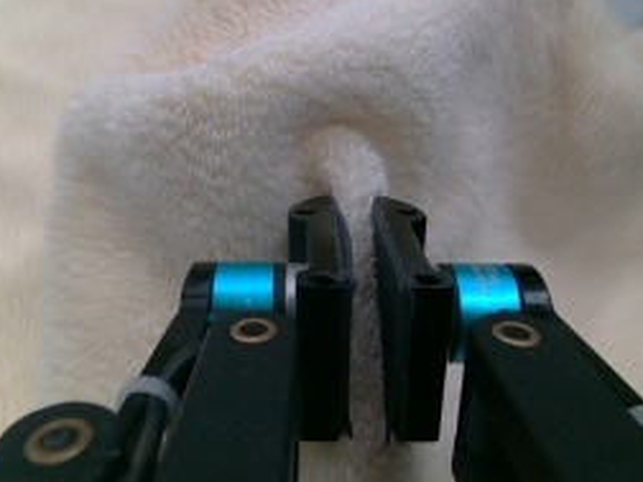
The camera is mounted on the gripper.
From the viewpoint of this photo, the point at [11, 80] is 23.3 centimeters away.
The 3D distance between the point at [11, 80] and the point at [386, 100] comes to 18.7 centimeters.
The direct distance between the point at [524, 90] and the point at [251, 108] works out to 8.8 centimeters.
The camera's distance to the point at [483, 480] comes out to 7.3 centimeters.
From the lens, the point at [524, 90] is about 16.4 centimeters away.
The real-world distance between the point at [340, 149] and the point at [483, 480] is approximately 7.7 centimeters.
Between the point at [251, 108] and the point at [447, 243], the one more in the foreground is the point at [251, 108].
